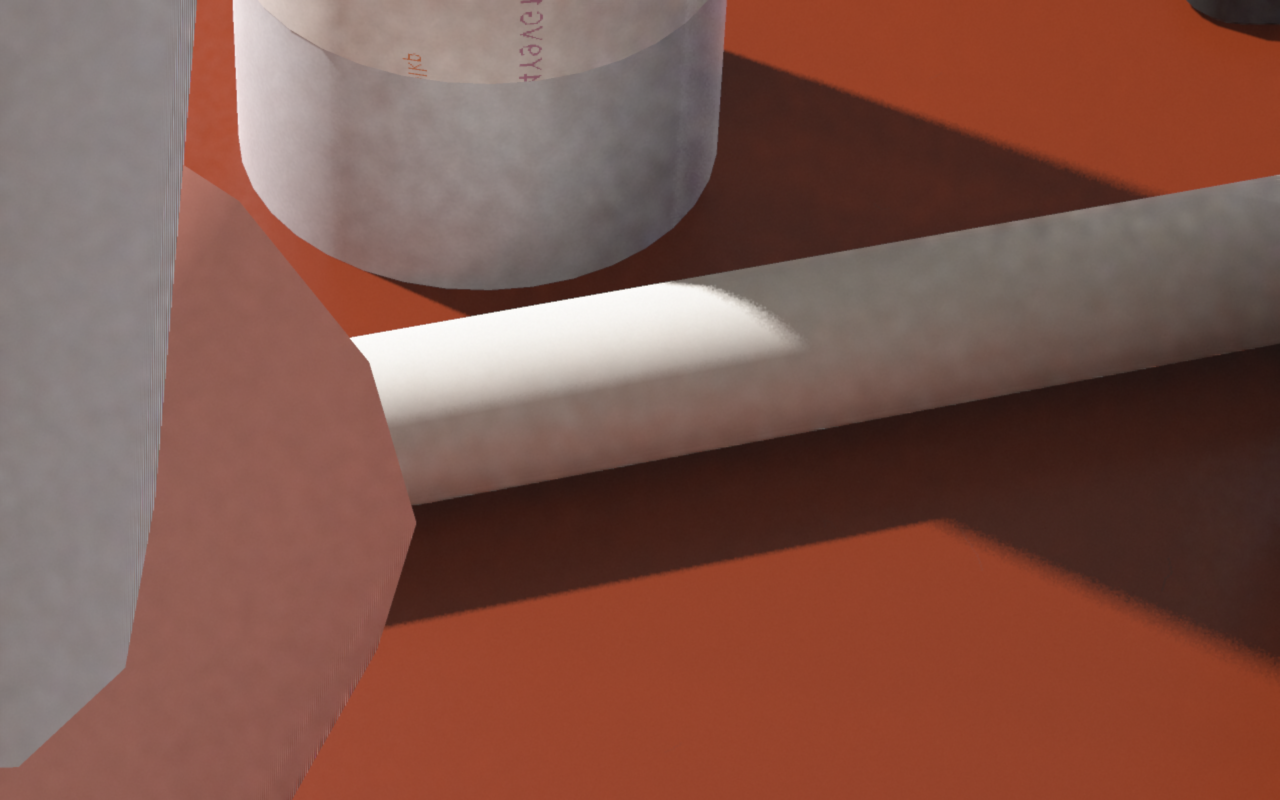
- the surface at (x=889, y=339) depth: 547 mm.
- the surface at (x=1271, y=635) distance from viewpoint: 536 mm.
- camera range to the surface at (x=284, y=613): 330 mm.
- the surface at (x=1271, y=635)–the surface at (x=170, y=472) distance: 253 mm.
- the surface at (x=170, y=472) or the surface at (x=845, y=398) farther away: The surface at (x=845, y=398).
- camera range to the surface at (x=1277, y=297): 562 mm.
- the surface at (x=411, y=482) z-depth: 534 mm.
